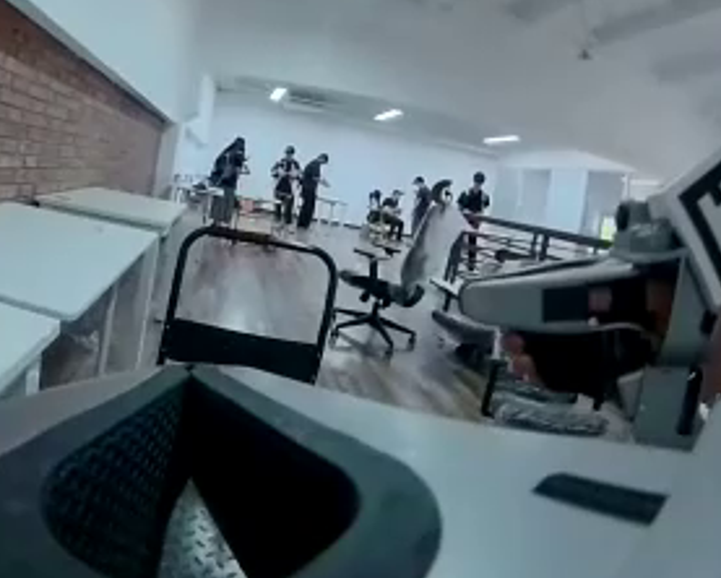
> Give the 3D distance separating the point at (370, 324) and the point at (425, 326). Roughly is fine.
76cm
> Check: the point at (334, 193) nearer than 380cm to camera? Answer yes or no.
no
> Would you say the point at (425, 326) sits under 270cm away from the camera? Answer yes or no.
no
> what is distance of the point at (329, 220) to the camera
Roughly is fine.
518cm
